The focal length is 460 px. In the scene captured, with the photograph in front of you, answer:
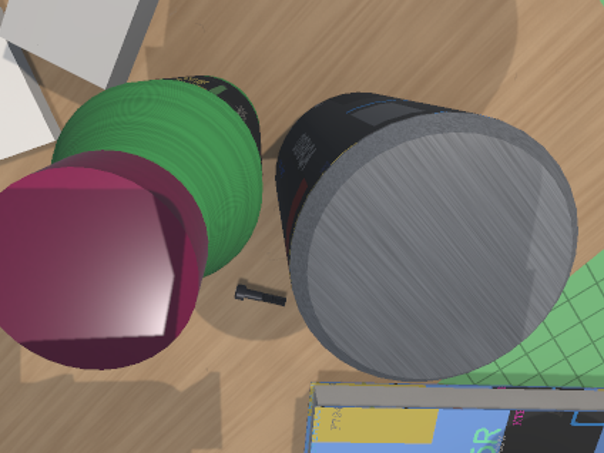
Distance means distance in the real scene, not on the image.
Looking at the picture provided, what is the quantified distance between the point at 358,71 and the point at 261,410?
7.35 inches

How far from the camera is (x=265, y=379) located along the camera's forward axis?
253 mm

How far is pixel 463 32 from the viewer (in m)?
0.20

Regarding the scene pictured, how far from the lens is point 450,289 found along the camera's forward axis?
0.389 feet

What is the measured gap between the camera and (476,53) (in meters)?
0.21

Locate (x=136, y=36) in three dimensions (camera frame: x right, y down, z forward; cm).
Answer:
(-6.5, -7.5, 18.0)

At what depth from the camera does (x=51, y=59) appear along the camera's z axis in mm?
167

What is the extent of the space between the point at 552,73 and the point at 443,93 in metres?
0.05

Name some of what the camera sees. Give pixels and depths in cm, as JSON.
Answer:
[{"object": "can", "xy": [420, 234], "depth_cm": 11.3}, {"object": "block", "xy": [84, 14], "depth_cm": 16.4}, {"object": "book", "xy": [475, 438], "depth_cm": 25.2}, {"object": "bottle", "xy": [123, 222], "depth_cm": 5.9}, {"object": "bolt", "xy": [258, 295], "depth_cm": 22.9}]

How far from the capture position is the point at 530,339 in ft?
0.85

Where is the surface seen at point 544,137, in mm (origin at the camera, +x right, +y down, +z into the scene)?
(113, -41, 223)

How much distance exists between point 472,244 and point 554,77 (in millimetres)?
142

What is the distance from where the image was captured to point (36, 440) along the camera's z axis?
25.2 cm

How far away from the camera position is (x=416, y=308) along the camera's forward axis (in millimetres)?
119
